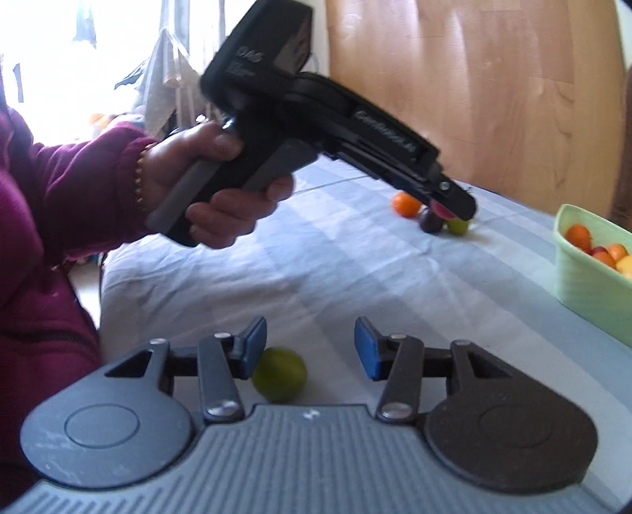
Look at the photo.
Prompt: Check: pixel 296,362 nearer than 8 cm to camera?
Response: no

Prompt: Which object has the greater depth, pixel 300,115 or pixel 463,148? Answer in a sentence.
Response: Pixel 463,148 lies farther out.

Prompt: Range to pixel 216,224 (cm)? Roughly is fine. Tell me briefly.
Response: Roughly 17 cm.

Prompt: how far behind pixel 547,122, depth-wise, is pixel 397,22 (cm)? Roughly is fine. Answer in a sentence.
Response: Pixel 397,22 sits 16 cm further back.

